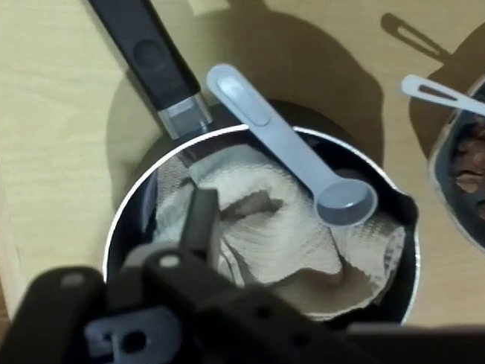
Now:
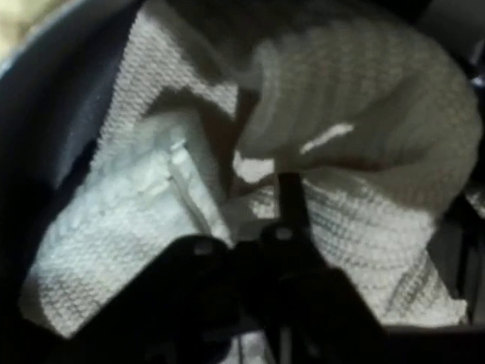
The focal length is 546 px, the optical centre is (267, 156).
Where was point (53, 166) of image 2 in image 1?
[139, 223]
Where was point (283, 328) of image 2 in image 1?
on the gripper
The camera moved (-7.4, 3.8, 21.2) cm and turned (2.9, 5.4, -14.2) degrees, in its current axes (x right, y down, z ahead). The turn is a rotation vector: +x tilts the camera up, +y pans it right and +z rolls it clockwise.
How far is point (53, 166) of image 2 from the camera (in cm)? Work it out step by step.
In image 1: (139, 223)
Lens distortion: small
Without the rotation = (139, 223) rotated by (-2.9, -5.4, 14.2) degrees = (66, 212)
Disparity in y = 212 - 166 = 46 px
Pixels from centre = 212 - 156 = 56 px
Depth = (focal length · move down - pixels from centre · move ahead) / disparity = (546 · 3.8 - 56 · 21.2) / 46 = (2074.8 - 1187.2) / 46 = 887.6 / 46 = 19.3 cm
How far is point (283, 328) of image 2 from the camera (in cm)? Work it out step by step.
In image 1: it moves with the camera, so can't triangulate
Depth ≈ 10.7 cm
